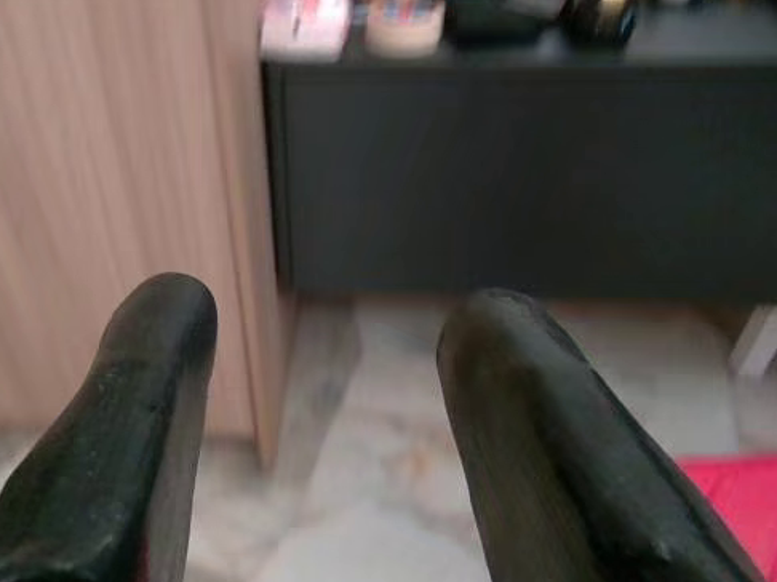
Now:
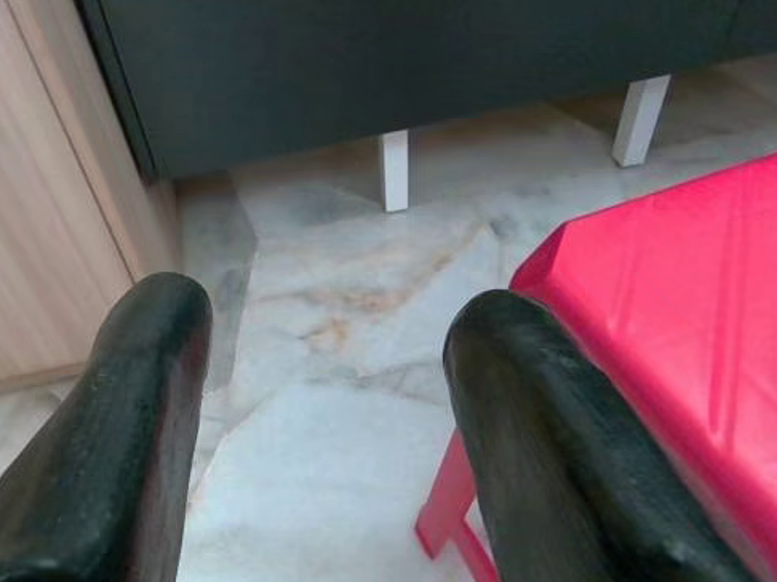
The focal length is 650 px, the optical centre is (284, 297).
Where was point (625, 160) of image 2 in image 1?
[739, 372]
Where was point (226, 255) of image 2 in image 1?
[331, 362]
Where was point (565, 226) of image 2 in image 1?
hidden
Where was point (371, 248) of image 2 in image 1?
hidden
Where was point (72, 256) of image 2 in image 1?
hidden
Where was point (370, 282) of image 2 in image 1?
hidden
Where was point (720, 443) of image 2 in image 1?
out of view
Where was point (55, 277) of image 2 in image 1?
hidden
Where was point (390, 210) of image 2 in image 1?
hidden
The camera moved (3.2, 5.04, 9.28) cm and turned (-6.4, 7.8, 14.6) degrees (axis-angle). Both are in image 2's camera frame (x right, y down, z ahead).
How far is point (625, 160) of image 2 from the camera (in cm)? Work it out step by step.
Same point in image 1: (739, 372)
Lens distortion: small
Corrected for the turn = (739, 372) rotated by (6.4, -7.8, -14.6) degrees = (615, 199)
Disparity in y = 199 - 160 = 39 px
Pixels from centre = 199 - 297 = -98 px
Depth = (focal length * move down - pixels from centre * move ahead) / disparity = (650 * 5.04 - (-98) * 9.28) / 39 = (3276 - (-909.44)) / 39 = 4185.44 / 39 = 107.3 cm
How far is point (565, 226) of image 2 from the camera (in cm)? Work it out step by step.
Same point in image 1: hidden, so can't triangulate
Depth ~ 36.7 cm
